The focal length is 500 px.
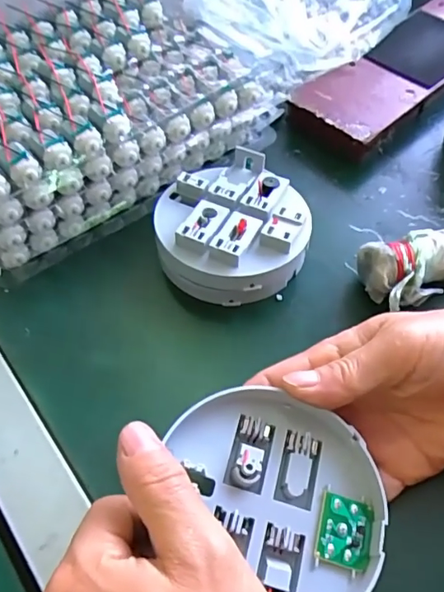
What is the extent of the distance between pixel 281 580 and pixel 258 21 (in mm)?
395

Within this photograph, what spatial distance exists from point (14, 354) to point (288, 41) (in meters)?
0.32

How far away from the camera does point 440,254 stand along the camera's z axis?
0.32m

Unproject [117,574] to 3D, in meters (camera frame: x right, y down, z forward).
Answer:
(-0.036, 0.096, 0.166)

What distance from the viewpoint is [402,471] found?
0.25 m

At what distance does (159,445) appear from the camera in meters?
0.20

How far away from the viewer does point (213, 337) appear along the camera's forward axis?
1.085 feet

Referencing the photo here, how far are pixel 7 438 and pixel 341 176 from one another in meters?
0.31

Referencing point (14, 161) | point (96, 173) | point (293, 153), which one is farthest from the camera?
point (293, 153)

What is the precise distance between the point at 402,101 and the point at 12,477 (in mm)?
400

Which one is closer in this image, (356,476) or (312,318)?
(356,476)

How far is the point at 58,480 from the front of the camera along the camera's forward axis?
0.27m

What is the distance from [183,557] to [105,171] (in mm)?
264

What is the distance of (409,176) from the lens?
412 millimetres

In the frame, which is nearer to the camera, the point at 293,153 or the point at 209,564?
the point at 209,564

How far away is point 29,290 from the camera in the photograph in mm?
347

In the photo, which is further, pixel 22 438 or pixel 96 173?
pixel 96 173

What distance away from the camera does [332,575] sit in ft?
0.69

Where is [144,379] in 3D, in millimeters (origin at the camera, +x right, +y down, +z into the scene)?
(-49, 53, 313)

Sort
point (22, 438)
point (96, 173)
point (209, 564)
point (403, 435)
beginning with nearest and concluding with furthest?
point (209, 564), point (403, 435), point (22, 438), point (96, 173)

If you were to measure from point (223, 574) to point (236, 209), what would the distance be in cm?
23.2

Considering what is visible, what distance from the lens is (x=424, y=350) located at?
0.23m

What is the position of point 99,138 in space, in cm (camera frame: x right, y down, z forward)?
(-8.0, -10.2, 33.8)
